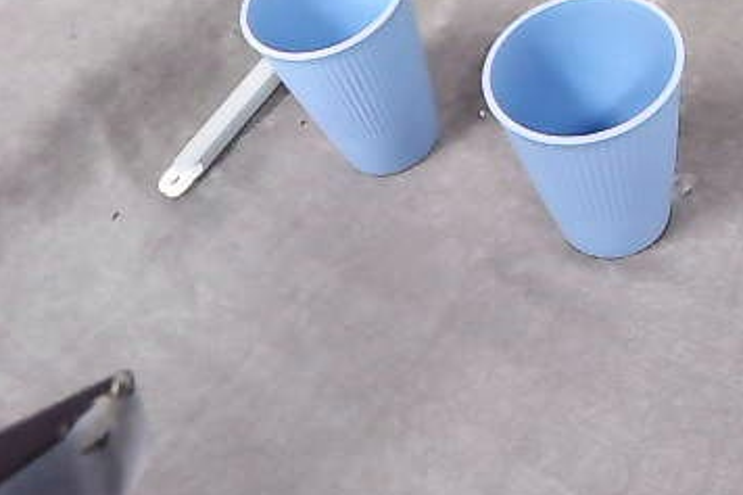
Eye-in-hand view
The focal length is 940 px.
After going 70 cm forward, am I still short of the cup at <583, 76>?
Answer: no
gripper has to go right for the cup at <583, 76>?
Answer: yes
